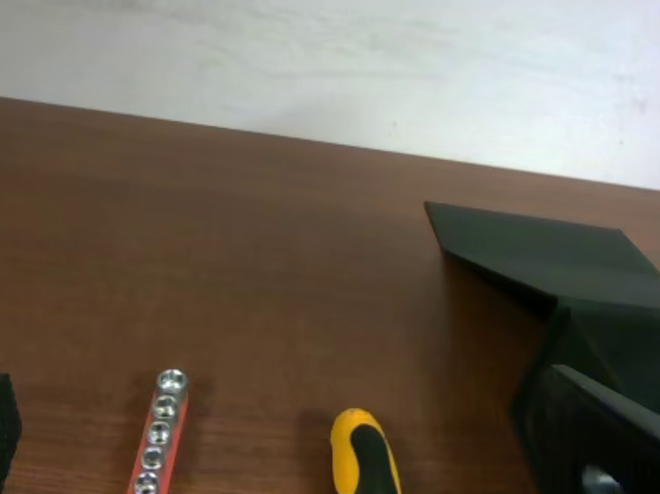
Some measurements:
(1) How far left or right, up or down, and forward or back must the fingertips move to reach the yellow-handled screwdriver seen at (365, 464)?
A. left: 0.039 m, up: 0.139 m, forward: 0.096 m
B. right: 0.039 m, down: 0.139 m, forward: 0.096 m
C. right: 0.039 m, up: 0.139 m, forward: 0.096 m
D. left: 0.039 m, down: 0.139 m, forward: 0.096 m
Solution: B. right: 0.039 m, down: 0.139 m, forward: 0.096 m
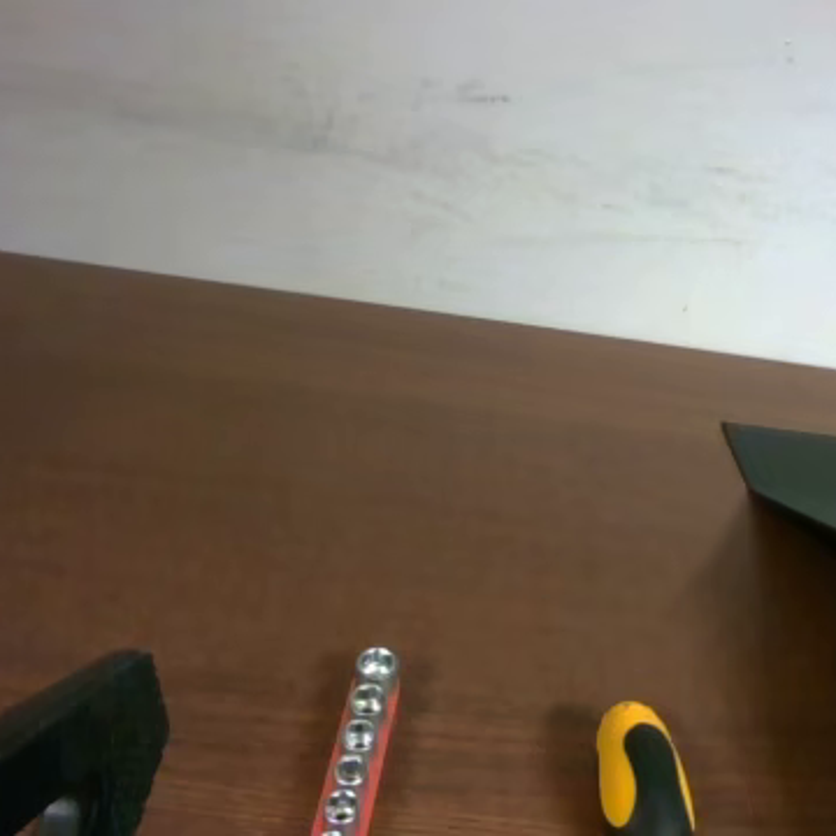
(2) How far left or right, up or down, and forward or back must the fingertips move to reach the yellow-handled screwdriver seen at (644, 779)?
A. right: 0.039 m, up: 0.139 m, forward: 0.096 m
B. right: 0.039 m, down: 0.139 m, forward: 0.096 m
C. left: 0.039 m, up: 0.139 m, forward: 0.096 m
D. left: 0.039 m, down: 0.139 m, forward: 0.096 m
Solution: B. right: 0.039 m, down: 0.139 m, forward: 0.096 m
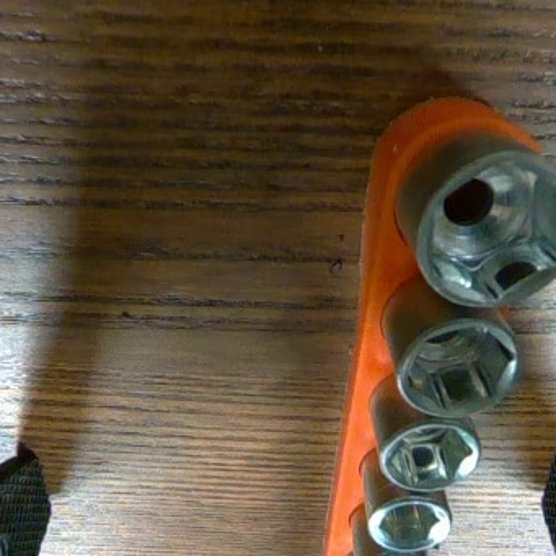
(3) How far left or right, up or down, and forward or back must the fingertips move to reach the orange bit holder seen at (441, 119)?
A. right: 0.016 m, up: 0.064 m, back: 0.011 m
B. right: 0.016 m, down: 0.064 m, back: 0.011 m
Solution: A. right: 0.016 m, up: 0.064 m, back: 0.011 m
